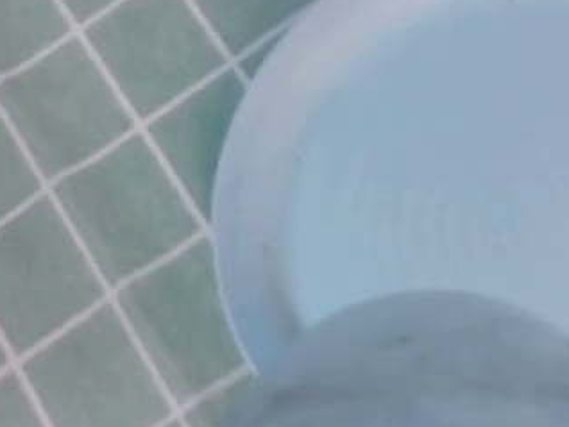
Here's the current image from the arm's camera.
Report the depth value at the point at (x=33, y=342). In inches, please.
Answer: Estimated at 14.7 in.
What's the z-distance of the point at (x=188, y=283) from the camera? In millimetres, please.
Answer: That's 368 mm.
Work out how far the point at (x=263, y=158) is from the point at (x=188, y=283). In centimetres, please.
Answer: Estimated: 5.0 cm.
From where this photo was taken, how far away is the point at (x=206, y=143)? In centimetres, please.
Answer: Depth: 38.6 cm.
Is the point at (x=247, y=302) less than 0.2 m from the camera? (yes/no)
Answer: No.
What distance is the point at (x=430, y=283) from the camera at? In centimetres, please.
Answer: It's roughly 34.9 cm from the lens.
